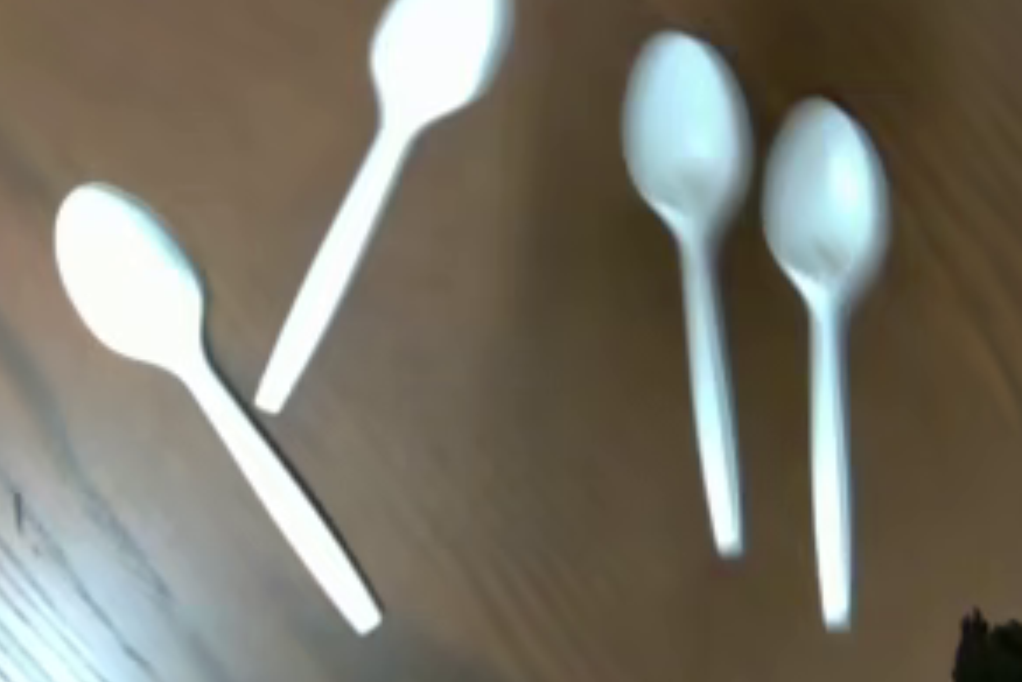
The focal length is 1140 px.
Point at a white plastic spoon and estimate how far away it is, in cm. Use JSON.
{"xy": [817, 201], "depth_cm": 38.0}
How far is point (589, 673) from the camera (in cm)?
36.6
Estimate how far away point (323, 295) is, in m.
0.372
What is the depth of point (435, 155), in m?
0.380
